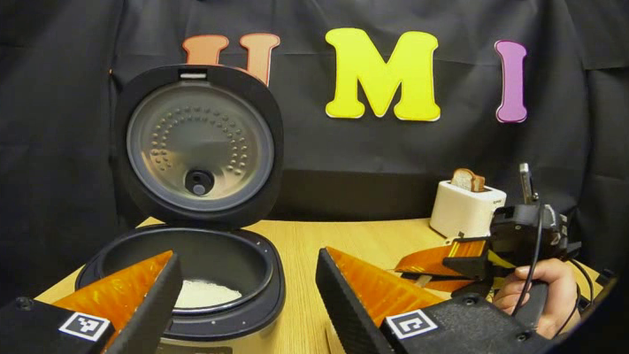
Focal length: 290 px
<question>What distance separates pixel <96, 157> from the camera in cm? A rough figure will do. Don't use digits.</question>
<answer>seventy-two centimetres</answer>
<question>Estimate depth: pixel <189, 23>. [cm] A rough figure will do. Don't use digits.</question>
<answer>seventy-one centimetres</answer>
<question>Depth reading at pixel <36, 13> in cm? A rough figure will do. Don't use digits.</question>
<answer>thirty-six centimetres</answer>
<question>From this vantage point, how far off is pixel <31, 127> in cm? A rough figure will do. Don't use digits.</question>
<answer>forty-seven centimetres</answer>
